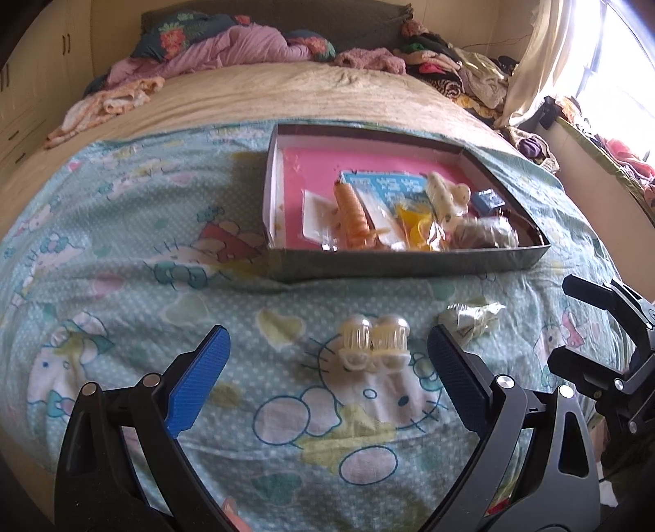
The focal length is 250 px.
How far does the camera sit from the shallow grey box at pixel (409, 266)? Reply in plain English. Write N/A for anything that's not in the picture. The scene depth at the shallow grey box at pixel (409, 266) is 18 centimetres.
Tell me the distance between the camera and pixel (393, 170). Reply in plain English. The range from the camera to pixel (393, 170) is 31 centimetres.
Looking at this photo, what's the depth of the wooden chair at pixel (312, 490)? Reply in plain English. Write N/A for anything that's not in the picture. N/A
